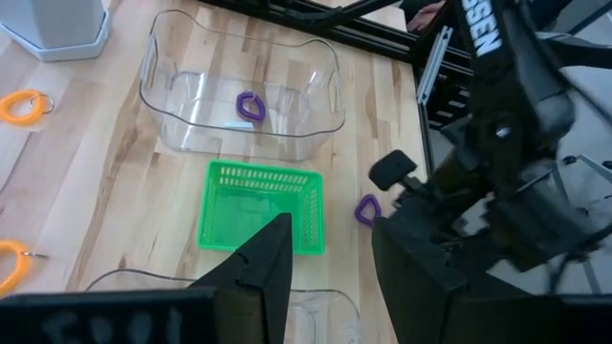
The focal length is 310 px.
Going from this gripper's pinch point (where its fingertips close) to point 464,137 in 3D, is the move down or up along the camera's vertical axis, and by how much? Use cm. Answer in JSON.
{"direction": "up", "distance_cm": 5.5}

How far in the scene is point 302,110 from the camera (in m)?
0.535

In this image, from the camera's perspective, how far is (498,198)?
0.276m

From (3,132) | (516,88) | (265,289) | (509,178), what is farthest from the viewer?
(3,132)

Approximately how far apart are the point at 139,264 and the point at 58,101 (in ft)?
0.826

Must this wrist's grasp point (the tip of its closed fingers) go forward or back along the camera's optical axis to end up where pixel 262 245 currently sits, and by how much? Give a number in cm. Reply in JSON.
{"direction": "back", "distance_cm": 3.0}

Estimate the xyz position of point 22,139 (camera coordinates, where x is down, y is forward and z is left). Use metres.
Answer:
(-0.045, 0.383, 0.358)

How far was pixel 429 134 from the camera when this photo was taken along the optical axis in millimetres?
604

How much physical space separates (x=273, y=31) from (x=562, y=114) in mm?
498

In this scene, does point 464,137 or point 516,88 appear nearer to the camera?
point 516,88

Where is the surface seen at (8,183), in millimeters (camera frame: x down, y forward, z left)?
(11, 359, 352)

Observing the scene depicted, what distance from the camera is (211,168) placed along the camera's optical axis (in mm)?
390

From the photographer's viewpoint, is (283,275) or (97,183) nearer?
(283,275)

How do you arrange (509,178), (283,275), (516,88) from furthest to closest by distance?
(509,178) → (516,88) → (283,275)

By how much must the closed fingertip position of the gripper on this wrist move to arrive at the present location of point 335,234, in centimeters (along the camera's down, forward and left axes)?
(6.9, 34.9, -2.9)

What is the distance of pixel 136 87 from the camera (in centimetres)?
46.0

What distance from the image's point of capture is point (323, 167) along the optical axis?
1.643ft

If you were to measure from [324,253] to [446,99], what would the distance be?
0.534 m

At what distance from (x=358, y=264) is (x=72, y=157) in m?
0.408

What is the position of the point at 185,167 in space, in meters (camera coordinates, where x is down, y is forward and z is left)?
(-0.010, 0.432, 0.173)

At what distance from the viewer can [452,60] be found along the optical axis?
692mm

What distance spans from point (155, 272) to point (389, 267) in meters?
0.359

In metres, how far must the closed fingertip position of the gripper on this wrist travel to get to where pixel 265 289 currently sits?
0.052

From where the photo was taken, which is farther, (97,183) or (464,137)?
(97,183)

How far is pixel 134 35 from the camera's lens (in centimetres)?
49.4

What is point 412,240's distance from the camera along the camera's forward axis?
3.31 inches

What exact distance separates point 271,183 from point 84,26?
0.332 m
